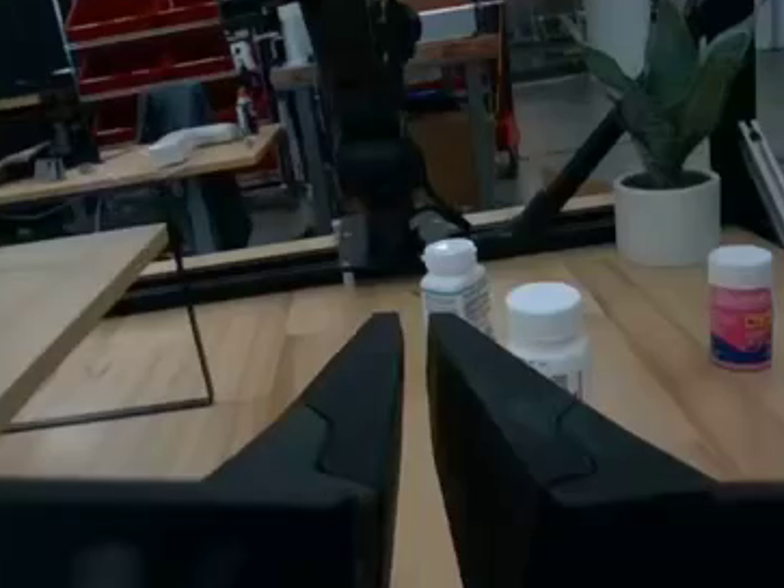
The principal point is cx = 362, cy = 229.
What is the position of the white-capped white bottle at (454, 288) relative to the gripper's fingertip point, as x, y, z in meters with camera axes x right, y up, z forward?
0.061, -0.026, 0.426
